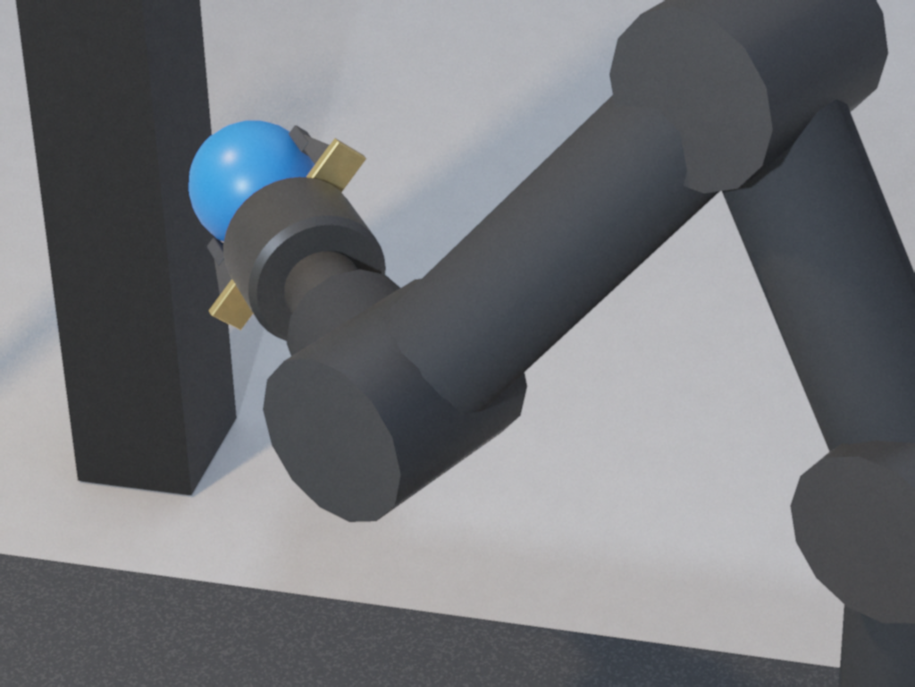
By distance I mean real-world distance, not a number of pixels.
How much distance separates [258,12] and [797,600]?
5.435 feet

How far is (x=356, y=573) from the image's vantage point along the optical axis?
2710 millimetres

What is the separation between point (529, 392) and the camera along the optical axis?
9.856 feet

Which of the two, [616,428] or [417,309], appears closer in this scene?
[417,309]

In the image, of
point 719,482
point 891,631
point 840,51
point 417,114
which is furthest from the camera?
point 417,114

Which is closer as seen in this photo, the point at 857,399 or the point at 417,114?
the point at 857,399

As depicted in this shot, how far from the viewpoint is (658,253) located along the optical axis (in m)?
3.276

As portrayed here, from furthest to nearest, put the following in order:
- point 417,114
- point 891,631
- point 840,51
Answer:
1. point 417,114
2. point 891,631
3. point 840,51

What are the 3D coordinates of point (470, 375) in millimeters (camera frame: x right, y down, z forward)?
(6, 15, 1171)

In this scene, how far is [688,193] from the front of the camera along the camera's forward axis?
3.716 feet

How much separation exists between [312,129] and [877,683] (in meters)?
2.477

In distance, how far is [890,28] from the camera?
383.8 cm

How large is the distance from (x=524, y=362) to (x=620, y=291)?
2028 mm

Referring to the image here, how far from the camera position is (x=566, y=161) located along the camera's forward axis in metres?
1.144

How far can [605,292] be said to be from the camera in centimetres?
116.5

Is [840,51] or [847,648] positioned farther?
[847,648]

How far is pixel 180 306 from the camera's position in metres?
2.728

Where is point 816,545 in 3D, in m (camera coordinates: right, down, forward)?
(0.167, 0.094, 1.171)

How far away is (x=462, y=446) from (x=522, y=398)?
0.147 feet

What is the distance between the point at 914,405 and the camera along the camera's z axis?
113.6 centimetres

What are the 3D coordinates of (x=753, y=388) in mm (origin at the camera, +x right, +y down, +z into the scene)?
(352, 54, 2998)

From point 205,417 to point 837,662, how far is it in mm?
770

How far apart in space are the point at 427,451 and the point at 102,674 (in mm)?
305
